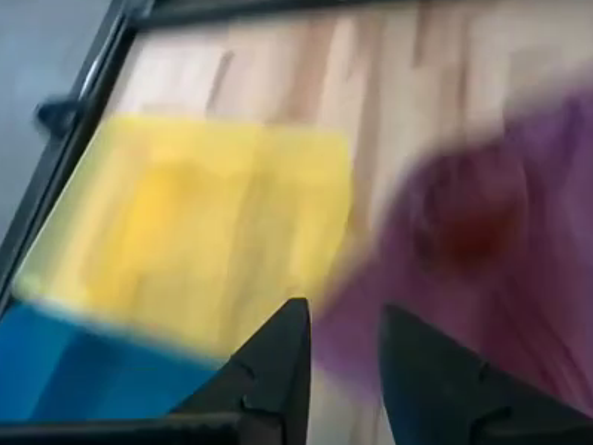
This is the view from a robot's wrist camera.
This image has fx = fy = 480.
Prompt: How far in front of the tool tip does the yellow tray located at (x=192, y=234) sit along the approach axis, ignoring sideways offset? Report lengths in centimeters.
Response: 33.6 centimeters.

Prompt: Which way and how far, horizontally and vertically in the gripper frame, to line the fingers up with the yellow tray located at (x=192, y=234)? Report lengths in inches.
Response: Left by 4.6 inches, down by 3.8 inches.

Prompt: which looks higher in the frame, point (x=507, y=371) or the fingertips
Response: The fingertips.

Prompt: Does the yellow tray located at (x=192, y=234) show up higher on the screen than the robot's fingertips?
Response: Yes.

